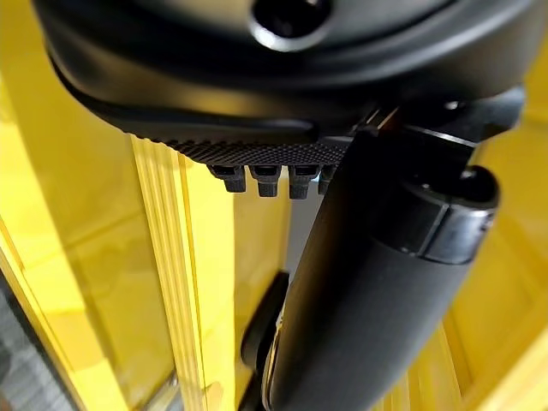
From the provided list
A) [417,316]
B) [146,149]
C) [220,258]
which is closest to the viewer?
[417,316]

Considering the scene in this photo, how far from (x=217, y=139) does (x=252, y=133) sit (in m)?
0.011

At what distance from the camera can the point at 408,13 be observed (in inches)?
1.49

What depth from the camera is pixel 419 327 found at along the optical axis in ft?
0.229

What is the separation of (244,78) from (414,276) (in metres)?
0.057

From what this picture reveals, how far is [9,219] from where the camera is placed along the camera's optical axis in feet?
1.523

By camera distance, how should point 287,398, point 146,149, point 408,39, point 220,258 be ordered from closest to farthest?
point 408,39 → point 287,398 → point 146,149 → point 220,258

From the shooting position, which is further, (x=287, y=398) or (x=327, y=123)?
(x=287, y=398)

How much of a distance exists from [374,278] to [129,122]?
2.74 inches

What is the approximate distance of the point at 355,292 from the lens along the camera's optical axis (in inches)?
2.68

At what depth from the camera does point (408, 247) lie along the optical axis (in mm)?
58

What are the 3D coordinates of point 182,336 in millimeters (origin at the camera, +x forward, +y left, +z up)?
(436, 174, -202)

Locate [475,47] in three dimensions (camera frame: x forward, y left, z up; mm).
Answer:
(41, -30, 27)

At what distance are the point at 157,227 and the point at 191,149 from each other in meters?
0.288

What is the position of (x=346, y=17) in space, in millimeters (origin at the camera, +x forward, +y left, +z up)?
(39, -9, 30)

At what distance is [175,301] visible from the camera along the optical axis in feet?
1.311

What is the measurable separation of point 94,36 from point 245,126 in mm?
30

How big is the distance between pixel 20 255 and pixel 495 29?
72.4 centimetres

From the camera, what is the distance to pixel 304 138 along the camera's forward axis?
0.214 ft

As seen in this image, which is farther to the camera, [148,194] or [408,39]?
[148,194]

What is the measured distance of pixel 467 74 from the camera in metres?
0.045

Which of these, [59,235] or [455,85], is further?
[59,235]

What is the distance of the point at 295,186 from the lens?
0.520 ft
